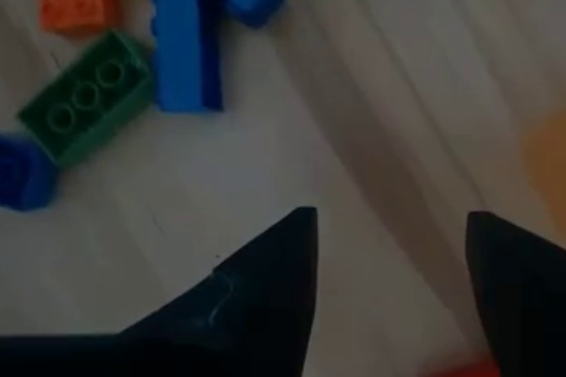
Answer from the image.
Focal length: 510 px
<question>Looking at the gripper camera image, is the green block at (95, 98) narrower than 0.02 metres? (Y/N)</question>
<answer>N</answer>
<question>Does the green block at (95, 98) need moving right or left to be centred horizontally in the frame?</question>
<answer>right</answer>
